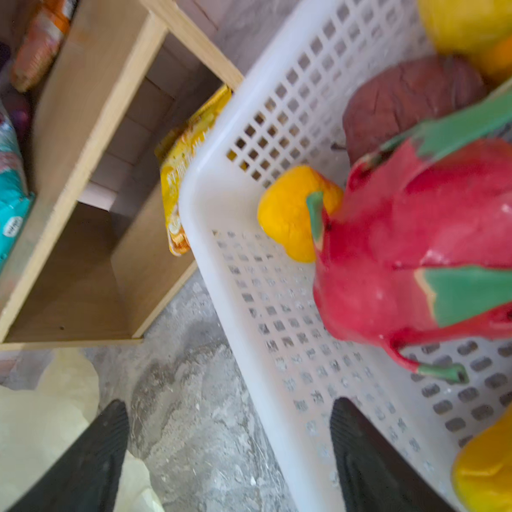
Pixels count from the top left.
Tell me the end-effector-frame translation to the red dragon fruit toy seen at 437,239. (Unit: centimeters)
Answer:
The red dragon fruit toy seen at 437,239 is 8.6 cm right, 4.0 cm up and 4.2 cm forward.
